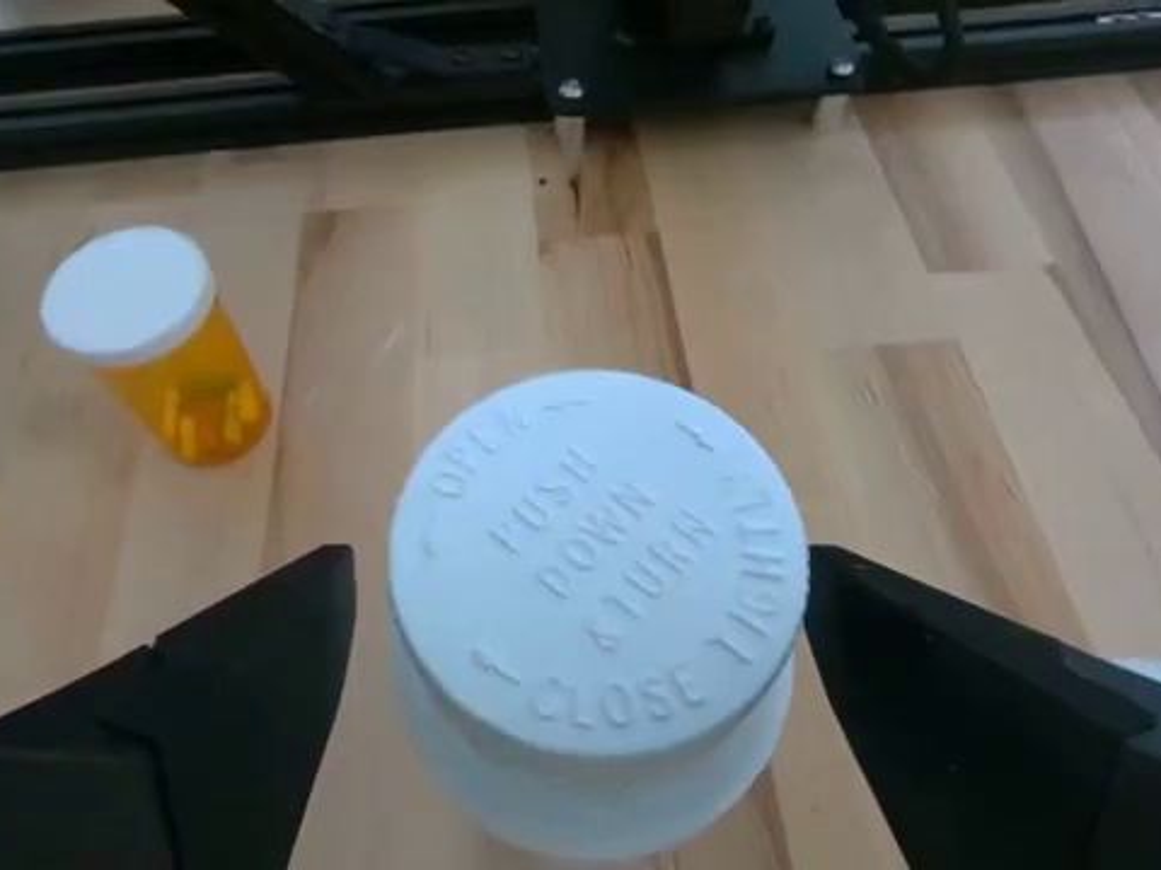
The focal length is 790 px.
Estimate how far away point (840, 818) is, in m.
0.193
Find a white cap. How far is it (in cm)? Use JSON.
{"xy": [129, 288], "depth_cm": 20.8}
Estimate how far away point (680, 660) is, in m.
0.086
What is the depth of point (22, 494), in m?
0.255
